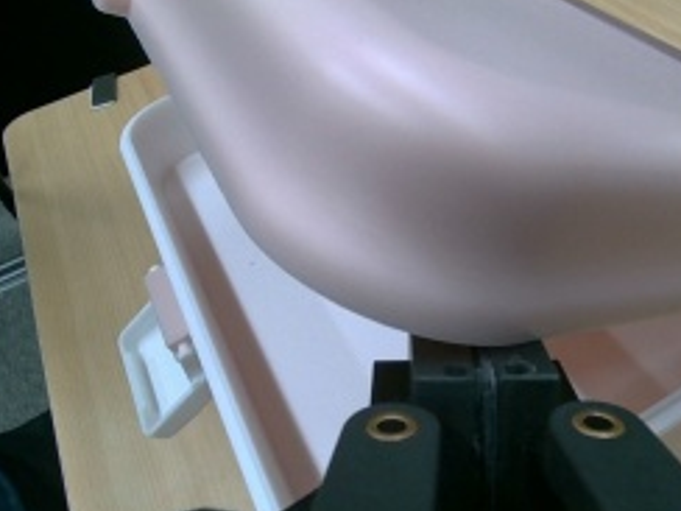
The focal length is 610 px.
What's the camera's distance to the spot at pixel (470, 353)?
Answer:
I'd say 3.2 inches.
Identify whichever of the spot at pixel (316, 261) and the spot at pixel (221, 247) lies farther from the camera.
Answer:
My answer is the spot at pixel (221, 247).
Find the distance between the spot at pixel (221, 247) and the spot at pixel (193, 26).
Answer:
Approximately 5.3 inches.
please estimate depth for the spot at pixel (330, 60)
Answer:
Roughly 3.0 inches.
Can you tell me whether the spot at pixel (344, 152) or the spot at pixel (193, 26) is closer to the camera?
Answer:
Closer: the spot at pixel (344, 152)
